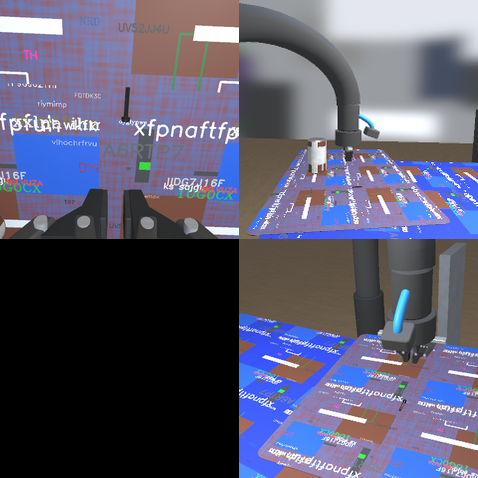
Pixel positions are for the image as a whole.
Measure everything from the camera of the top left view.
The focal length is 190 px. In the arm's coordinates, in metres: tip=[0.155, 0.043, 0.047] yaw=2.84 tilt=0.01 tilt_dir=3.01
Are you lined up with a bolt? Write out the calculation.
Bolt: at (126, 106)
Where the gripper would land: (114, 134)
Gap right in the image ~ 0.009 m
Gap up in the image ~ 0.027 m
Image right, in the arm's axes = (cos(yaw), sin(yaw)) = (cos(2.84), sin(2.84)) = (-0.955, 0.297)
Image up, in the arm's axes = (-sin(yaw), cos(yaw)) = (-0.297, -0.955)
Move = gap right * image right + gap up * image up = 0.009 * (-0.955, 0.297) + 0.027 * (-0.297, -0.955) = (-0.017, -0.023) m
Target = tip + move = (0.155, 0.043) + (-0.017, -0.023) = (0.138, 0.020) m
Distance to move = sqrt((-0.017)**2 + (-0.023)**2) = 0.029 m
Lined up (within 0.02 m)? 0.029 >= 0.02, so no
